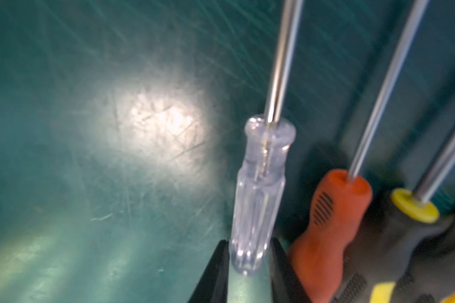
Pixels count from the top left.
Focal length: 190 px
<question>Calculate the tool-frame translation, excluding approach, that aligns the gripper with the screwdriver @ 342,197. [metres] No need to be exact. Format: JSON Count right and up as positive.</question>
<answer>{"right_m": 0.03, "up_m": 0.05}</answer>
